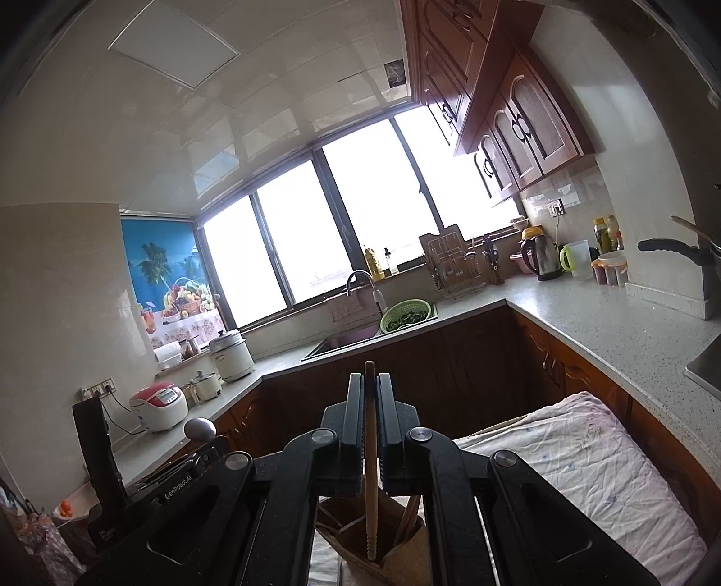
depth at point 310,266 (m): 2.19
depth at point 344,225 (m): 2.05
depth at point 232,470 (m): 0.06
